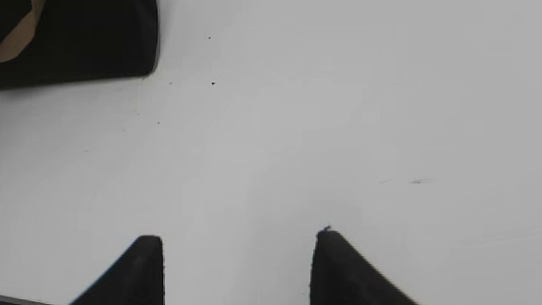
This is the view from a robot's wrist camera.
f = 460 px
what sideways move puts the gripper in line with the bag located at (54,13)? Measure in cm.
Looks like 14.9 cm to the left.
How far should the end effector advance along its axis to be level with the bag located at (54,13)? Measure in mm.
Around 316 mm forward.
